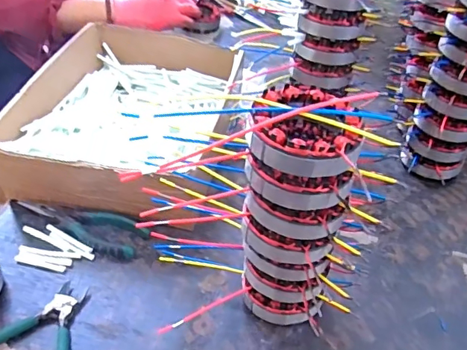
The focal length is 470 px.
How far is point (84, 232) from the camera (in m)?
0.549
